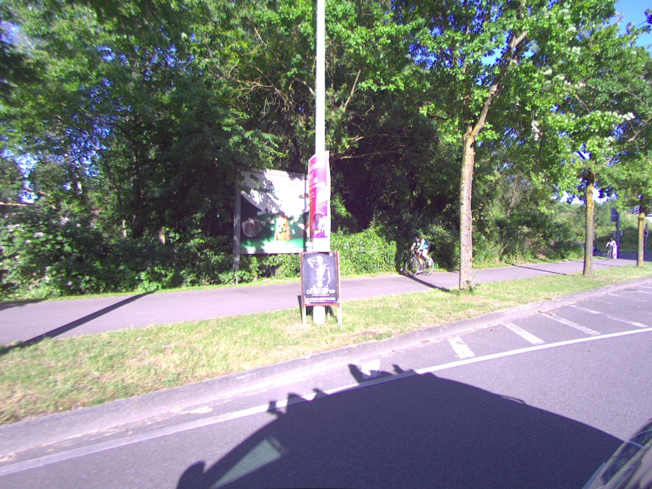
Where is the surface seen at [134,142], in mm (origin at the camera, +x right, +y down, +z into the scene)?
(-6157, -3148, 12755)

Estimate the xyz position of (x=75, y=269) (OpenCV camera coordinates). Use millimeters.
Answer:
(-6280, 590, 9963)

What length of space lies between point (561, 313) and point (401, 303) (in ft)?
10.8

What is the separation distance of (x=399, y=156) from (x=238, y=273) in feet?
32.1

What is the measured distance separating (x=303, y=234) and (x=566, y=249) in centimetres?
2506

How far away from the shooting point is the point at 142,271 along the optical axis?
11.0 meters

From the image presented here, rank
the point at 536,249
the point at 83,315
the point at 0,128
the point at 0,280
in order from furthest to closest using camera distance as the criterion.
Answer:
the point at 536,249, the point at 0,128, the point at 0,280, the point at 83,315

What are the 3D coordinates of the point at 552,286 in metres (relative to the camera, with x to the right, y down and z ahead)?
(6.88, 1.23, 12.56)

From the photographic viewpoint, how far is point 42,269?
938 cm

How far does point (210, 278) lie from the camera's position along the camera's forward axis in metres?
12.3

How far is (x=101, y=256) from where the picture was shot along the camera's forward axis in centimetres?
1109

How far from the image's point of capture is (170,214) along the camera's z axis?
14.2 meters

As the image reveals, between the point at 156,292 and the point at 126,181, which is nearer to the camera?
the point at 156,292

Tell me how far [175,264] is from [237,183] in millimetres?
3168

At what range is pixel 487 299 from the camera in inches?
372

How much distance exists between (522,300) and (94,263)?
35.0 ft

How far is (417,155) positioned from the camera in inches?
712

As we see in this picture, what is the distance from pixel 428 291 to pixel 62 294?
9.07 m

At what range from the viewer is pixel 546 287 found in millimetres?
12181

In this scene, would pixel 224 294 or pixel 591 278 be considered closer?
pixel 224 294

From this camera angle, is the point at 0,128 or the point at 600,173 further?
the point at 600,173

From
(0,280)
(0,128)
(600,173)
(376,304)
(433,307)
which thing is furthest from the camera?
(600,173)

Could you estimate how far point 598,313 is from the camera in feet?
28.5
